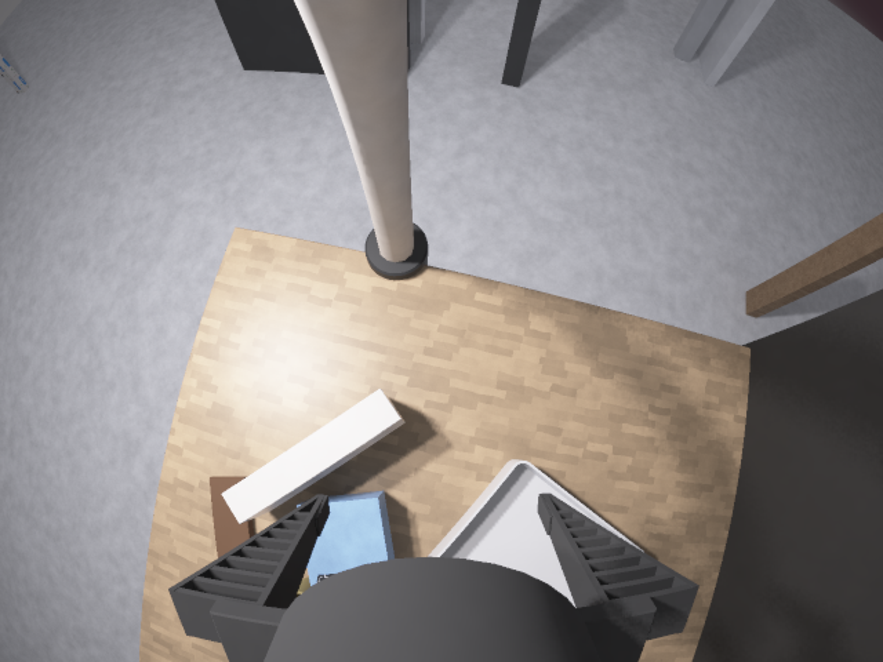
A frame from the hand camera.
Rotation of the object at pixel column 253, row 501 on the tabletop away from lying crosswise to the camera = 35°
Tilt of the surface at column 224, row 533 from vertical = 90°
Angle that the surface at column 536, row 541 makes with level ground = 0°
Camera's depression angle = 76°
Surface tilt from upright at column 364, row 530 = 90°
